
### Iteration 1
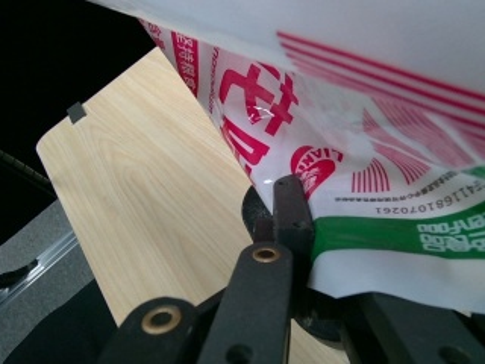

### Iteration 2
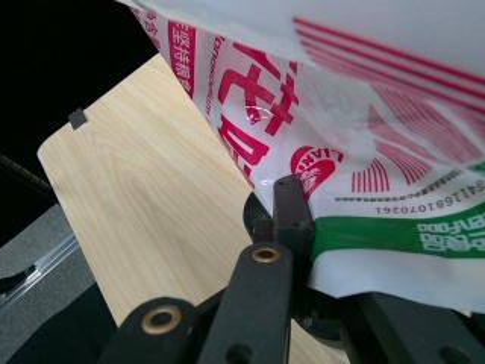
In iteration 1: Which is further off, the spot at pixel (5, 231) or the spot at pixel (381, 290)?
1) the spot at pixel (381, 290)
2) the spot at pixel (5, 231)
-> 2
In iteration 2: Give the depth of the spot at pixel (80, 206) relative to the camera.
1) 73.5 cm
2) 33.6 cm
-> 2
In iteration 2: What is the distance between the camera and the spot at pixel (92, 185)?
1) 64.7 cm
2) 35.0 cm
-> 2
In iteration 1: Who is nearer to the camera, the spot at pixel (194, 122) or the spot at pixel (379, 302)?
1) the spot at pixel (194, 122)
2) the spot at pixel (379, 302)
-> 2
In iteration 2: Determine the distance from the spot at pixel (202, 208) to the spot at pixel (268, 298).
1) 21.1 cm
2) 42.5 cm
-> 1
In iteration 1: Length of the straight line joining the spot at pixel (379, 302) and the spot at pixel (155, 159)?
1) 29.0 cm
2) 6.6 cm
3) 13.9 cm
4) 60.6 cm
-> 1
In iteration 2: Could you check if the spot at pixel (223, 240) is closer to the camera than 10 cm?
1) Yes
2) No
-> 2
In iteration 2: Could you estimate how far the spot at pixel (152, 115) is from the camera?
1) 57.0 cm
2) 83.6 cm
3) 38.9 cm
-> 3
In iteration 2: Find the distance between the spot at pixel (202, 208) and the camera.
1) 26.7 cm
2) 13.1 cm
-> 1
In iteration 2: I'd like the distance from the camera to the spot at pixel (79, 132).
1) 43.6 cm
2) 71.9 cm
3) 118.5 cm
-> 1
